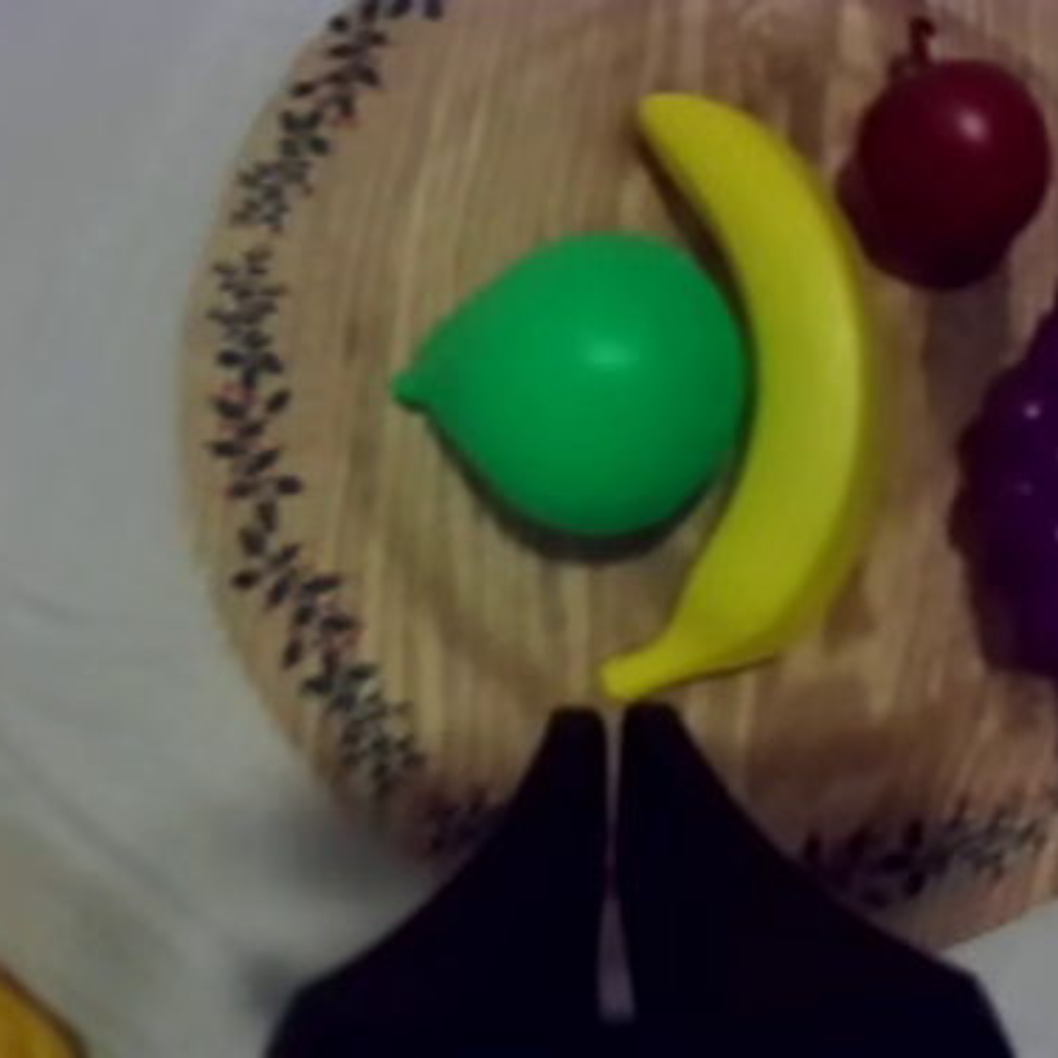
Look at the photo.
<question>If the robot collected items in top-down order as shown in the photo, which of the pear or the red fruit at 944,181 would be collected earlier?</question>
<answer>the red fruit</answer>
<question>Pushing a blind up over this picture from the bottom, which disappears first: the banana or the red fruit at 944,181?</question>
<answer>the banana</answer>
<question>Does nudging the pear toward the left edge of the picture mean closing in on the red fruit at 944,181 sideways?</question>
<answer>no</answer>
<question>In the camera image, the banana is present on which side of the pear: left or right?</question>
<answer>right</answer>
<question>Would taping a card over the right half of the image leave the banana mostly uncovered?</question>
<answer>no</answer>
